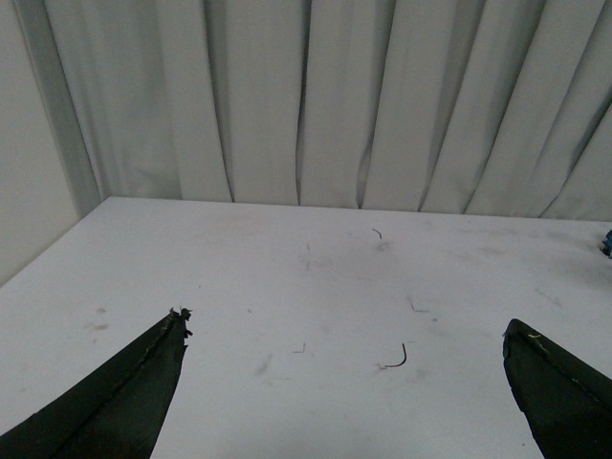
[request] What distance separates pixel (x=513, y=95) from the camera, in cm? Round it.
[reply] 57
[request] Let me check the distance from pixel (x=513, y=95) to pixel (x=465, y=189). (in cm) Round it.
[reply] 17
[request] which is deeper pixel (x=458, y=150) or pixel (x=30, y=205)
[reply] pixel (x=458, y=150)
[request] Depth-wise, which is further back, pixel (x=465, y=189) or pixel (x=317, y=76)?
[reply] pixel (x=465, y=189)
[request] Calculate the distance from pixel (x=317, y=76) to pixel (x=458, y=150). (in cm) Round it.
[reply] 26
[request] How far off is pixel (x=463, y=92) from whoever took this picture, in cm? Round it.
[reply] 56
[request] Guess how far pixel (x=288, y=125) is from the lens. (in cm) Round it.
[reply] 61
